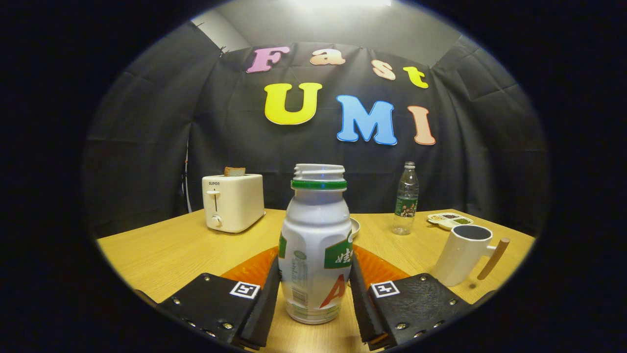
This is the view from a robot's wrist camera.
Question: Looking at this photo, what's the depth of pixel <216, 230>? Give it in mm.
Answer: The depth is 339 mm.

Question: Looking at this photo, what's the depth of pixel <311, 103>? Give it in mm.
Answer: The depth is 744 mm.

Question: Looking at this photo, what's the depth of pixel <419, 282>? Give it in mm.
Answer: The depth is 58 mm.

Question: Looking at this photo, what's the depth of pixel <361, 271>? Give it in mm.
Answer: The depth is 90 mm.

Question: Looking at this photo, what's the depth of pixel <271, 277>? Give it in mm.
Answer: The depth is 85 mm.

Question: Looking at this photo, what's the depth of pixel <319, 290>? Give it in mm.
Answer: The depth is 90 mm.

